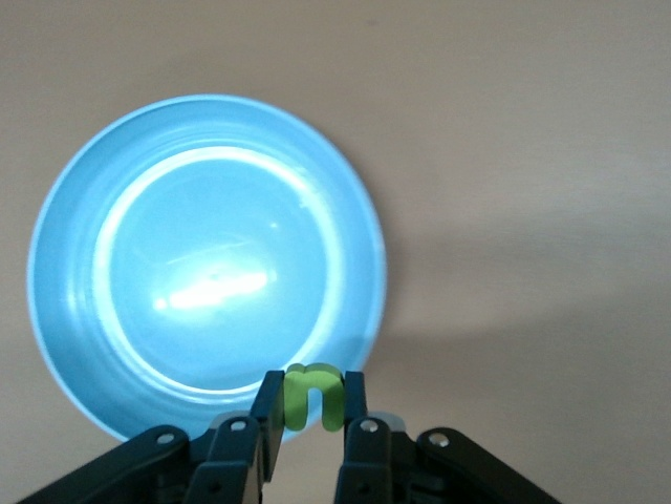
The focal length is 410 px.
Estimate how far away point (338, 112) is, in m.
0.247
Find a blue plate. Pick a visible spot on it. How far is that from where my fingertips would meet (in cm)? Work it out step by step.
Where the fingertips would meet: pixel (313, 410), depth ≈ 16.4 cm
Blue plate: pixel (208, 249), depth ≈ 24.4 cm
Ahead = object depth − fingertip depth = 24.4 − 16.4 = 8.0 cm
Right of the fingertips ≈ -6.8 cm
Down from the fingertips ≈ -6.7 cm
Straight-line distance = √(ahead² + right² + down²) = √(8.0² + (-6.8)² + (-6.7)²) = 12.5 cm
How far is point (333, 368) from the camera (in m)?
0.153
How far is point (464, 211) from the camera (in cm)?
23.9
